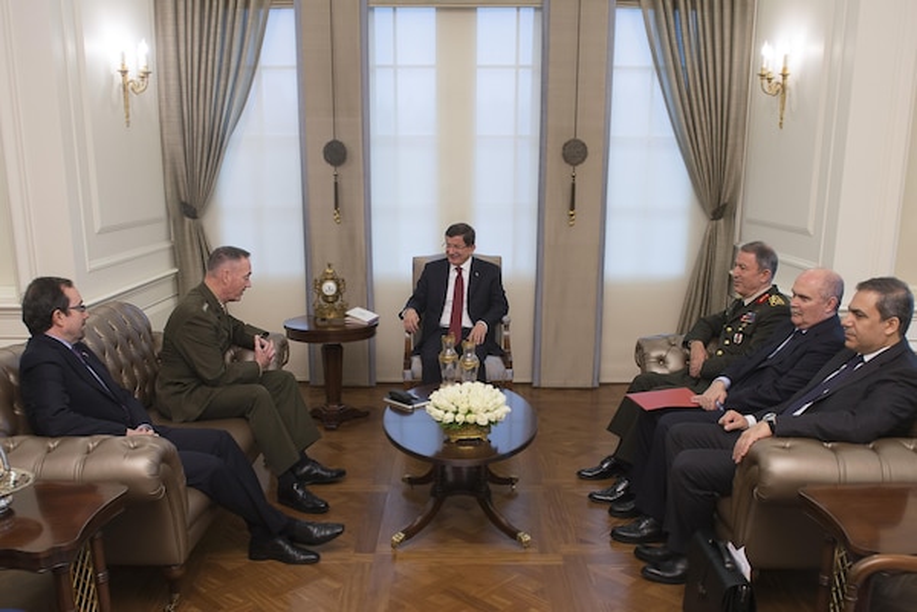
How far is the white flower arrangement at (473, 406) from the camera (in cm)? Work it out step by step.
Edges: (425, 406), (510, 408)
True size ≈ 33.6 cm
Size in pixels = √((510 − 425)² + (408 − 406)²) = 85 px
Focal length ≈ 720 px
Depth = focal length × true size / size in pixels = 720 × 33.6 / 85 = 284.6 cm
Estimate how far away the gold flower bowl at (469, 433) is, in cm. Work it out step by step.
Edges: (442, 431), (491, 429)
True size ≈ 19.5 cm
Size in pixels = √((491 − 442)² + (431 − 429)²) = 49 px
Depth = focal length × true size / size in pixels = 720 × 19.5 / 49 = 286.5 cm
